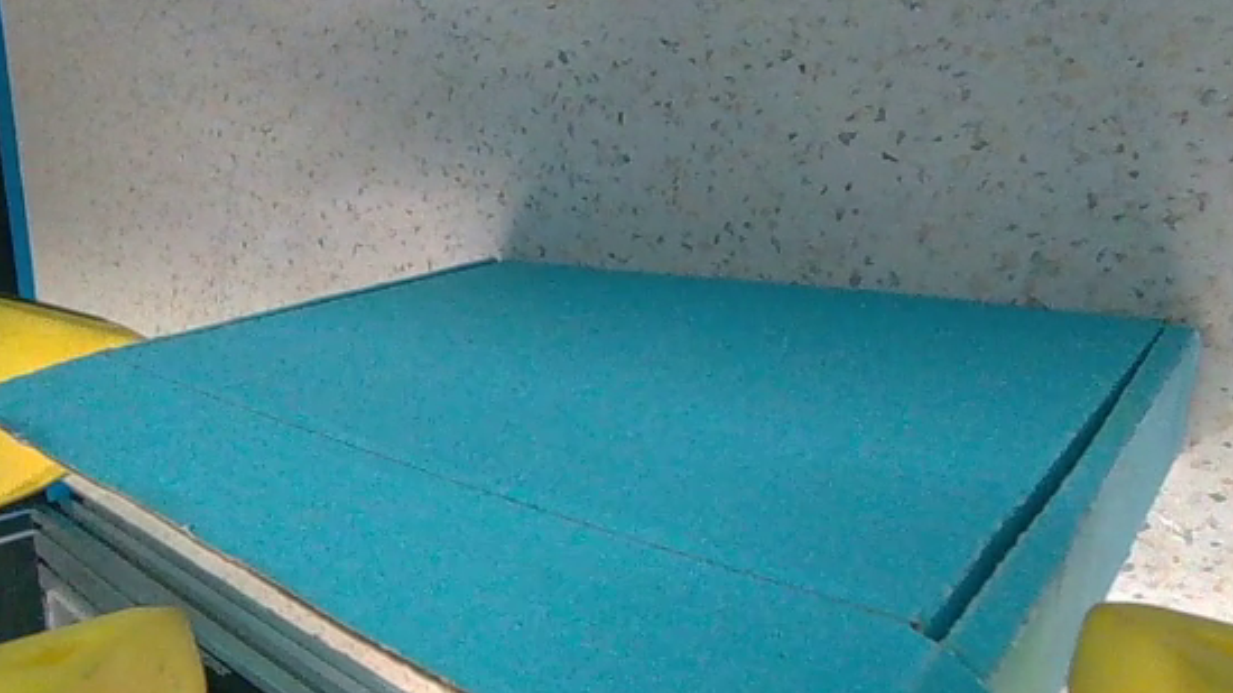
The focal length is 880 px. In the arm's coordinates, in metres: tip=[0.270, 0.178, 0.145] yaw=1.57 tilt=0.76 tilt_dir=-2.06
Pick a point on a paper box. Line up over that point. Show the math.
Paper box: pixel (640, 476)
Where the gripper would land: (632, 651)
Gap right in the image ~ -0.016 m
Gap up in the image ~ 0.012 m
Image right, in the arm's axes = (cos(yaw), sin(yaw)) = (cos(1.57), sin(1.57)) = (0.001, 1.000)
Image up, in the arm's axes = (-sin(yaw), cos(yaw)) = (-1.000, 0.001)
Move = gap right * image right + gap up * image up = -0.016 * (0.001, 1.000) + 0.012 * (-1.000, 0.001) = (-0.012, -0.016) m
New position = tip + move = (0.270, 0.178) + (-0.012, -0.016) = (0.258, 0.162) m
Length of the move = sqrt((-0.012)**2 + (-0.016)**2) = 0.02000 m
Lined up before the move (within 0.02 m)? 0.02000 >= 0.02, so no
